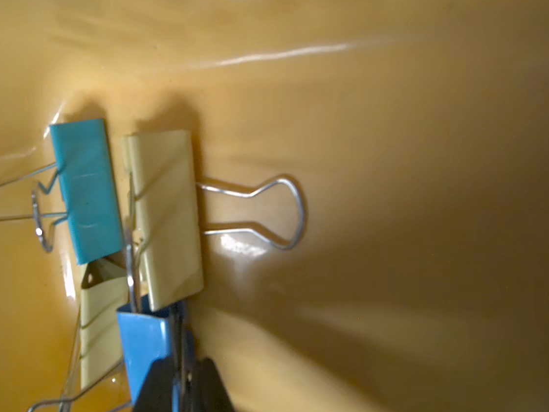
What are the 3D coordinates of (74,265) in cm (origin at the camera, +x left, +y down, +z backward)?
(9.4, 2.7, -13.8)

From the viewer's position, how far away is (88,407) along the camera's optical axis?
0.429ft

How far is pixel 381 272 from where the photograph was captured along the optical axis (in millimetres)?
93

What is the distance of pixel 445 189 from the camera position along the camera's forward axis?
83mm

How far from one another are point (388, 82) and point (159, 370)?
81 mm

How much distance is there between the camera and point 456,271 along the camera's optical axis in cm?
8.8

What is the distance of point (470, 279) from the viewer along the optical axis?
87mm

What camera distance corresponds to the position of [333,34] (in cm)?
7.6

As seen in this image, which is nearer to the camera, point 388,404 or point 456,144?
point 456,144

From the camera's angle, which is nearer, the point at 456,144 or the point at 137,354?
the point at 456,144

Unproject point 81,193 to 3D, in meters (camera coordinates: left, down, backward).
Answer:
(0.069, -0.004, -0.106)

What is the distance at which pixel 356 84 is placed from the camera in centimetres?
8.0

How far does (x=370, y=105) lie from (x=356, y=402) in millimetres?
77

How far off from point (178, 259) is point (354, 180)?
54mm

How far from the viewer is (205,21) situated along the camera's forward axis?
0.08 meters

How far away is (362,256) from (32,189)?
133 millimetres
